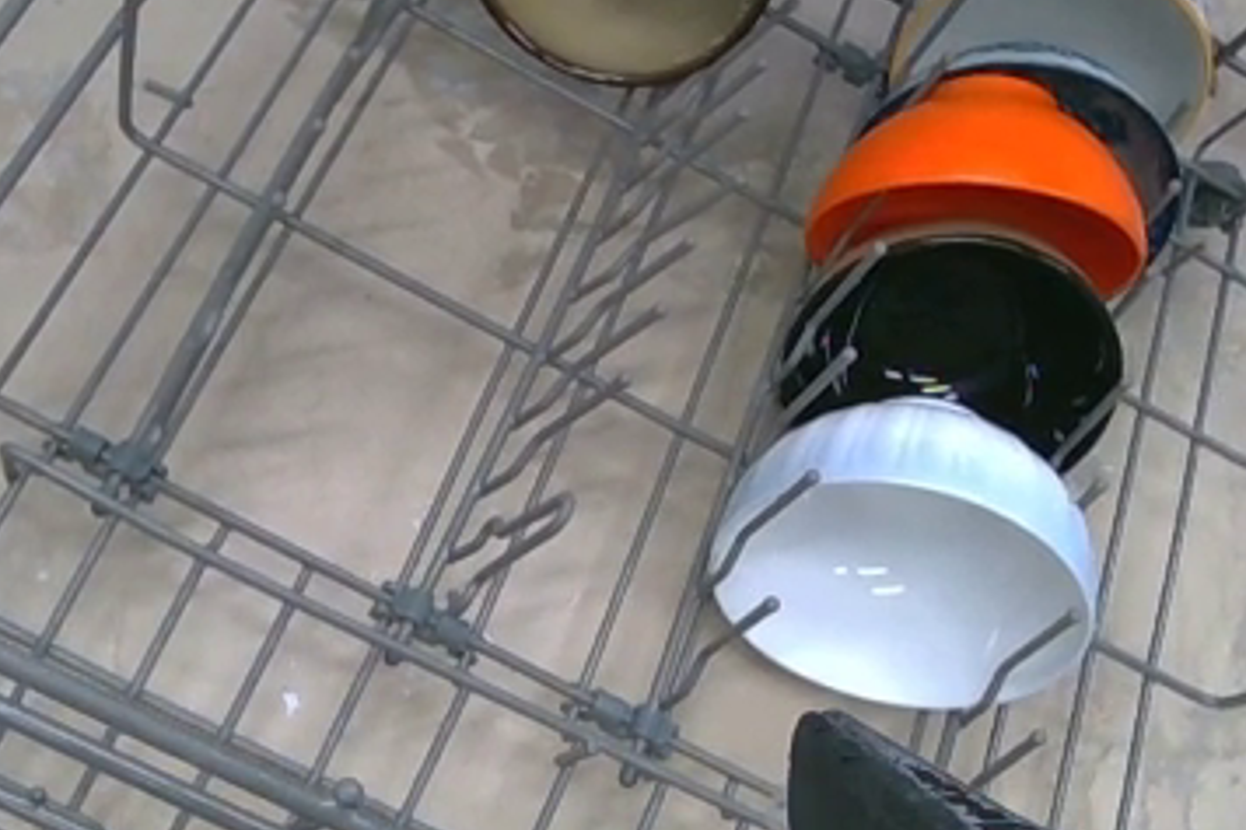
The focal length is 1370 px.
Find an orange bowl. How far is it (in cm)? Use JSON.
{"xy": [974, 162], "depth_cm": 43.0}
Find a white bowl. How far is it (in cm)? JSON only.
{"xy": [936, 548], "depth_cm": 42.5}
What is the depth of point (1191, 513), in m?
0.567
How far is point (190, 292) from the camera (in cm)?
49.2
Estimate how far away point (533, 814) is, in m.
0.455
